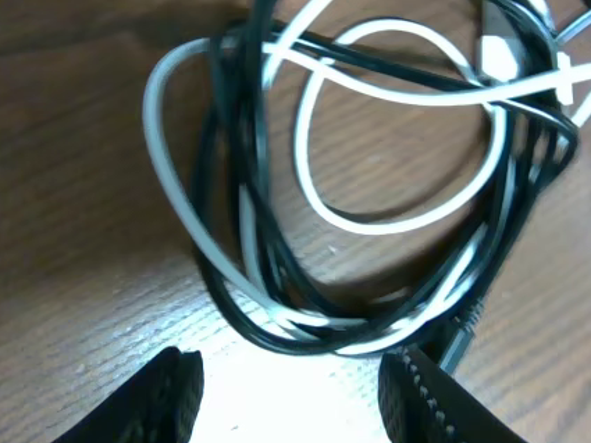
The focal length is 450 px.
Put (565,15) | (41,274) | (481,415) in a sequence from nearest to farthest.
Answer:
1. (481,415)
2. (41,274)
3. (565,15)

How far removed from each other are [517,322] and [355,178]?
0.090m

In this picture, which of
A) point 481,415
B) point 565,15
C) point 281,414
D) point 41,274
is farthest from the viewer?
point 565,15

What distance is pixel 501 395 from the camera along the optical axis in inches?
6.94

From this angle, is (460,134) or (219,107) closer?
(219,107)

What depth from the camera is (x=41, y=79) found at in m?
0.115

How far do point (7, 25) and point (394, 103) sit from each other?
11.1 centimetres

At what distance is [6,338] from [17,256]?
2.2 centimetres

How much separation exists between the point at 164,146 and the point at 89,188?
23 mm

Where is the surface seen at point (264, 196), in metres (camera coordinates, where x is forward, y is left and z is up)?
(0.129, 0.009, 0.007)

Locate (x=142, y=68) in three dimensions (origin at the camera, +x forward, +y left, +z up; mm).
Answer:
(122, 42, 42)

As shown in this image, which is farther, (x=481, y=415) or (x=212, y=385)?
(x=212, y=385)

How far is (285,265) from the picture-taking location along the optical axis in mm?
134

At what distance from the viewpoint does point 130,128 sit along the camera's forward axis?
0.123 m

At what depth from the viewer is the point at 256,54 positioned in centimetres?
12.4

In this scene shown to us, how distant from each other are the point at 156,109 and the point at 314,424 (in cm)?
11.2

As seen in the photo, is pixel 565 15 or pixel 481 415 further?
pixel 565 15

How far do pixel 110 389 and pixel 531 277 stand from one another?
0.505 feet

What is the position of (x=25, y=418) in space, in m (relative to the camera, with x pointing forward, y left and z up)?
(0.122, 0.073, -0.054)

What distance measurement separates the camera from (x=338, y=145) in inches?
5.63

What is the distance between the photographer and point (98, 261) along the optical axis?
0.406 feet

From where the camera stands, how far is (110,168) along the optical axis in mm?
122

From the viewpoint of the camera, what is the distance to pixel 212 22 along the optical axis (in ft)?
0.416
